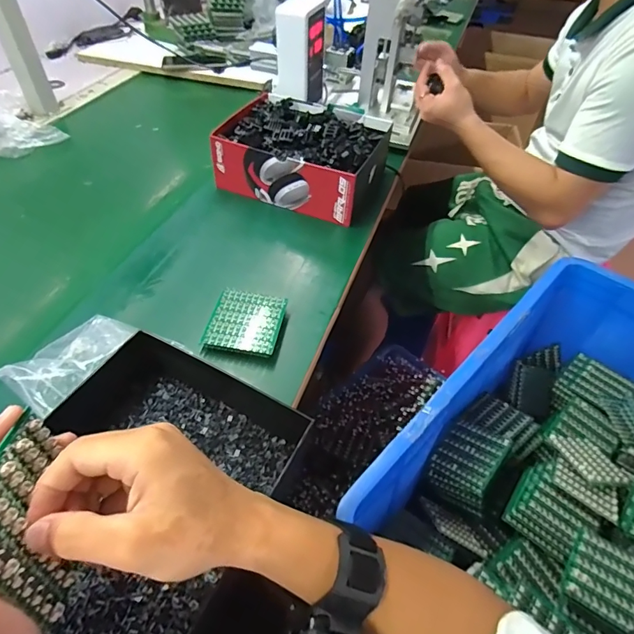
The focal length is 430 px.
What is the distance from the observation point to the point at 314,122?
0.711m

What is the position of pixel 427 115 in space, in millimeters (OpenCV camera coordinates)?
(202, -367, 791)

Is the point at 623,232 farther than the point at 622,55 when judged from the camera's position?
Yes

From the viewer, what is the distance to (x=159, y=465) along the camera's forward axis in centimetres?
22.4

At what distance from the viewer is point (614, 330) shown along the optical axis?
73.2 cm

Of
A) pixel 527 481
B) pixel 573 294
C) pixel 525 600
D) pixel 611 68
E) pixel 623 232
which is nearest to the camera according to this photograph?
pixel 525 600

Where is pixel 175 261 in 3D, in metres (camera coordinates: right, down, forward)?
(-0.198, -0.077, 0.604)

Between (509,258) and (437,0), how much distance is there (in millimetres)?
1326

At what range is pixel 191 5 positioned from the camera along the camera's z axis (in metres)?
1.202

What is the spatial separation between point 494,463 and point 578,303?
0.348 meters

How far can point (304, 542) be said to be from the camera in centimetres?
24.8

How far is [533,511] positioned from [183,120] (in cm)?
102.9

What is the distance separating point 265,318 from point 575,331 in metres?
0.582

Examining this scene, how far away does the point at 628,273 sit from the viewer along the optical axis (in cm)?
217.6

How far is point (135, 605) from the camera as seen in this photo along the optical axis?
0.303 meters

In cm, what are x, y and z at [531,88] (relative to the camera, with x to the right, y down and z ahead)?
(50.6, -53.8, 102.2)

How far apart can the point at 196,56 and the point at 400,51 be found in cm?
55.3

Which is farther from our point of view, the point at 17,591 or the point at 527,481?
the point at 527,481

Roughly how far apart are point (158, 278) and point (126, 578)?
14.61 inches

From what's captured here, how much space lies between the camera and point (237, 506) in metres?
0.240

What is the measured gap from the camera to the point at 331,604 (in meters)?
0.251

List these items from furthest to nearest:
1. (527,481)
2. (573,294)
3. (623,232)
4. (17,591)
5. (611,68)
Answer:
(623,232) > (573,294) > (611,68) > (527,481) > (17,591)

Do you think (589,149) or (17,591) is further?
(589,149)
